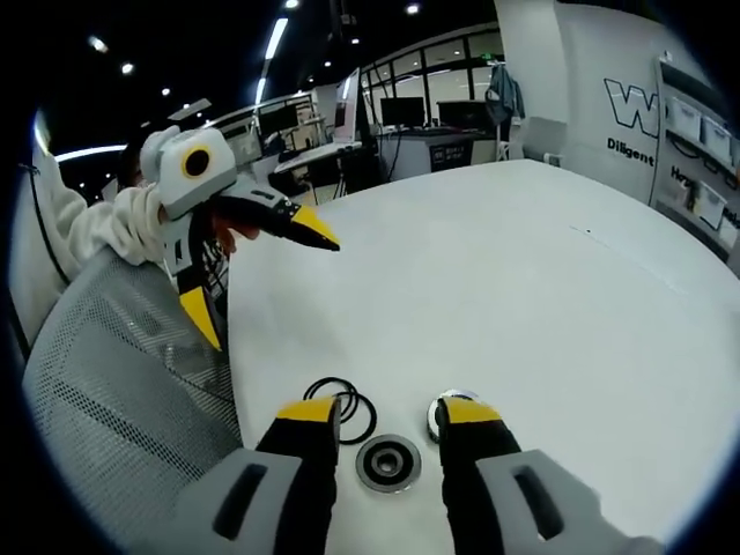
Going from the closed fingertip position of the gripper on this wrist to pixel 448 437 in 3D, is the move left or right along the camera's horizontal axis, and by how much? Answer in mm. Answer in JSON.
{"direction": "right", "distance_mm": 20}

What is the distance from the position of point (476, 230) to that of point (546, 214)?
0.191 meters

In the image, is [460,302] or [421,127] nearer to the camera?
[460,302]

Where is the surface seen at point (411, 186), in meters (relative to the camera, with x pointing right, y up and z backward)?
(0.074, 0.251, -0.592)

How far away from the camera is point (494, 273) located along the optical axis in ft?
0.926

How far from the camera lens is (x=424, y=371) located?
19.5 centimetres

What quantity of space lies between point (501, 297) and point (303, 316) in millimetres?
223

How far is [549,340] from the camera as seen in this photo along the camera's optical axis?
0.193 metres

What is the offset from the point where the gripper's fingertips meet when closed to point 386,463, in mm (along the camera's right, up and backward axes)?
(-1, -49, 2)

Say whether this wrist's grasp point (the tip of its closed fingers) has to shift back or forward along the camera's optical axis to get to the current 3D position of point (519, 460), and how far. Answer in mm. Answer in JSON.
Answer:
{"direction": "back", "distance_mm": 78}

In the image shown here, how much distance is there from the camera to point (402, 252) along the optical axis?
0.344m

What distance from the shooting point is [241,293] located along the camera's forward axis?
1.058 ft

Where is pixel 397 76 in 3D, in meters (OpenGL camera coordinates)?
(0.275, 3.806, -3.290)

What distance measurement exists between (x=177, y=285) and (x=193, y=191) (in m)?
0.083

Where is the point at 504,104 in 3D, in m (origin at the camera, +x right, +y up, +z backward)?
(1.088, 1.598, -1.535)

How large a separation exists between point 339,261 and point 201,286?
218 millimetres

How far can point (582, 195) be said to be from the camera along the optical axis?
488 millimetres

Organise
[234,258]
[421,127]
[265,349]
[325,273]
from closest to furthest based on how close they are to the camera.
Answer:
[265,349] → [325,273] → [234,258] → [421,127]

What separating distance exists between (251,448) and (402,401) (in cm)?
13.4

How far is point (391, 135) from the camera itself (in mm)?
2029

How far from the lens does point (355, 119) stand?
1.919 feet

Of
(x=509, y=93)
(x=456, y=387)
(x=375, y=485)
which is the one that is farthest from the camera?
(x=509, y=93)

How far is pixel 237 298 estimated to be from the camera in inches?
12.33

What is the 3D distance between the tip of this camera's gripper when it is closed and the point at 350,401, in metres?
0.068

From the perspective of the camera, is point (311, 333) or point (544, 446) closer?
point (544, 446)

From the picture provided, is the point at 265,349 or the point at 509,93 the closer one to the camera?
the point at 265,349

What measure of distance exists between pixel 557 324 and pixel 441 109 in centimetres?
337.8
